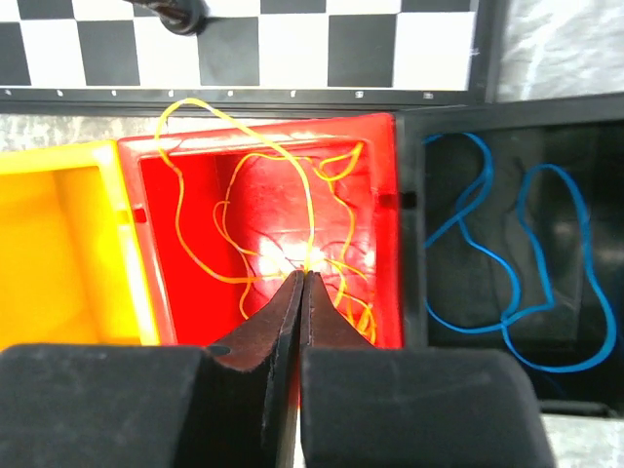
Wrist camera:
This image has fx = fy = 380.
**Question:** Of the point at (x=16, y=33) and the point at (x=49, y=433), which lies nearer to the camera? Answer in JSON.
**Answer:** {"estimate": "point at (x=49, y=433)"}

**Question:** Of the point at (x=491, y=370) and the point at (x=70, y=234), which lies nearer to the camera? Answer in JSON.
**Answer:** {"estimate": "point at (x=491, y=370)"}

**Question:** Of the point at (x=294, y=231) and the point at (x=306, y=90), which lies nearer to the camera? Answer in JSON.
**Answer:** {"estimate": "point at (x=306, y=90)"}

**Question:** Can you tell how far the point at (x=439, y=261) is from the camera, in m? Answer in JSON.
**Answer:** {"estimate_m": 0.238}

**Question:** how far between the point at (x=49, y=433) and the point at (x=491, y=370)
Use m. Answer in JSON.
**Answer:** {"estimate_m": 0.036}

